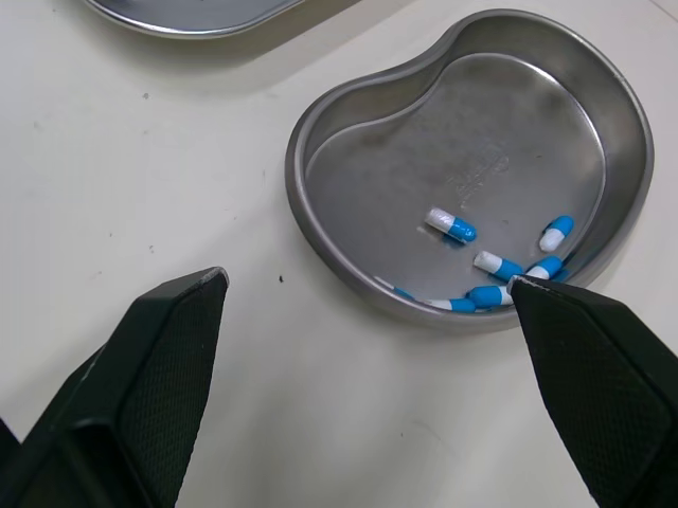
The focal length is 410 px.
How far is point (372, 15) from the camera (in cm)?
20.1
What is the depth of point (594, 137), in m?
0.197
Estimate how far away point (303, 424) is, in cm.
12.9
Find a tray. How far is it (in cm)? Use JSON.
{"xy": [512, 129], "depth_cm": 18.9}
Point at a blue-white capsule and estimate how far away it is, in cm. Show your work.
Pixel: (439, 219)
Opposite edges: (428, 214), (475, 237)
Apparent size = √((475 − 428)² + (237 − 214)²) = 52 px
True size ≈ 2.1 cm
Distance from the camera = focal length × true size ÷ apparent size = 410 × 2.1 ÷ 52 = 16.6 cm
